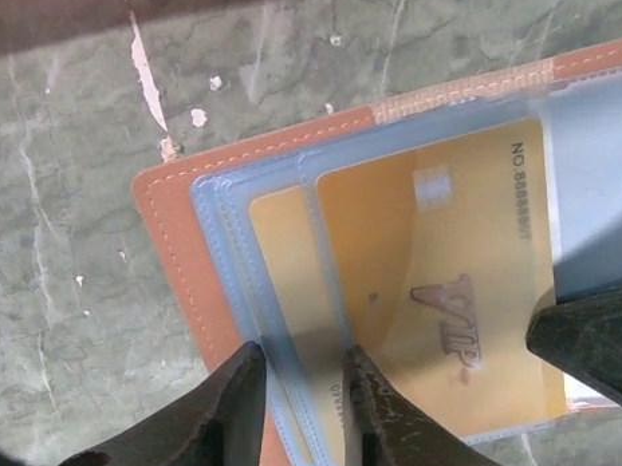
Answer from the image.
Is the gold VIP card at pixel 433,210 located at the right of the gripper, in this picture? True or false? True
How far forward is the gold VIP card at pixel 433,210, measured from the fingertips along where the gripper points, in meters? 0.026
